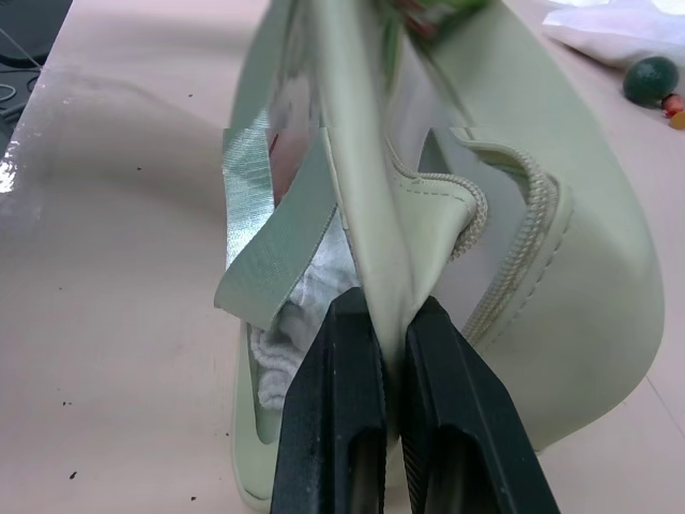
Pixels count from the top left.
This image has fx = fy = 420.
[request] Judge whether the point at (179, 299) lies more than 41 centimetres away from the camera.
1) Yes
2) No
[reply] 2
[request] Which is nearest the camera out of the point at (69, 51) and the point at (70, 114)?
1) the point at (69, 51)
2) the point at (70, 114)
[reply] 2
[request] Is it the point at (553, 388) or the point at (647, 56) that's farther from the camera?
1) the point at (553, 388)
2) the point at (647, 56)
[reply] 2
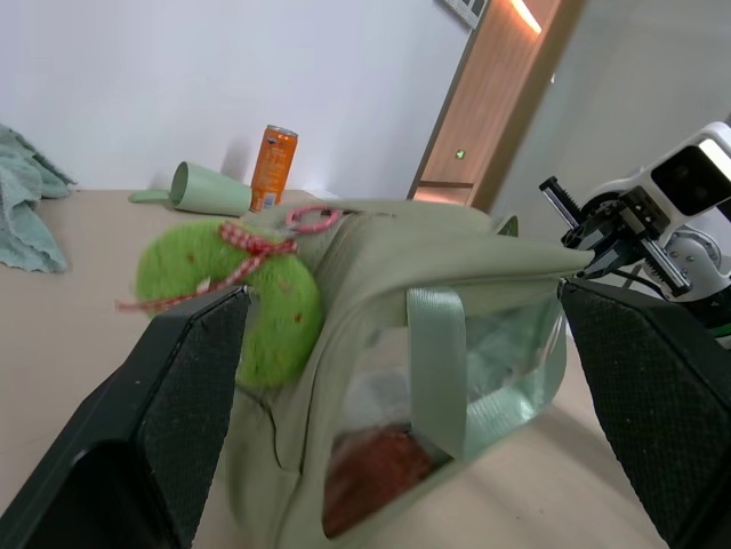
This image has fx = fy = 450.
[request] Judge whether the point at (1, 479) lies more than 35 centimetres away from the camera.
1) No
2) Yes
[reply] 1
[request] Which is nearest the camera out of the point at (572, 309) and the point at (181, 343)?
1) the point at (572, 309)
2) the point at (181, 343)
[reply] 2
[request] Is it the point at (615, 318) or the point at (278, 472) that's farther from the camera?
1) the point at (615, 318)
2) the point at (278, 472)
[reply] 2
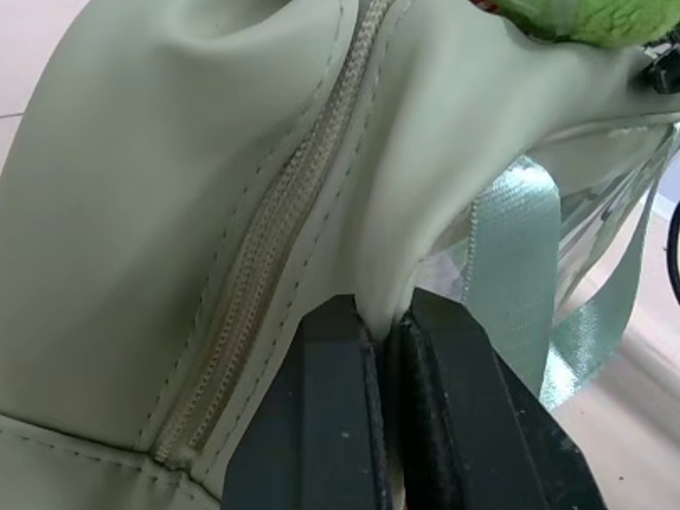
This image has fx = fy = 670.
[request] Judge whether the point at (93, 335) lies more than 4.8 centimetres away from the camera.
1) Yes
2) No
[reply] 1
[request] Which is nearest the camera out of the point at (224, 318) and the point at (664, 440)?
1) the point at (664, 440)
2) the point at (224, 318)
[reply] 2
